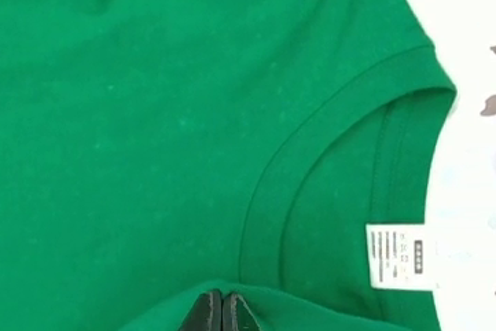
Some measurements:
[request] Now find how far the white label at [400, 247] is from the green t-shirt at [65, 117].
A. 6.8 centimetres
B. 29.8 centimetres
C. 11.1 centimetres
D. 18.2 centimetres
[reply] D
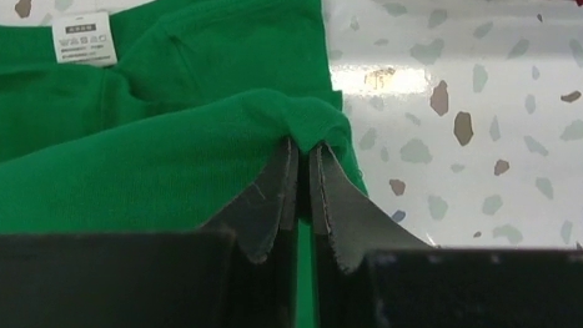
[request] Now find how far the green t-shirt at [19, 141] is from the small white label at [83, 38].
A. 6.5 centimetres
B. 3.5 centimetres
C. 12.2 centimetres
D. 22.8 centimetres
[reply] A
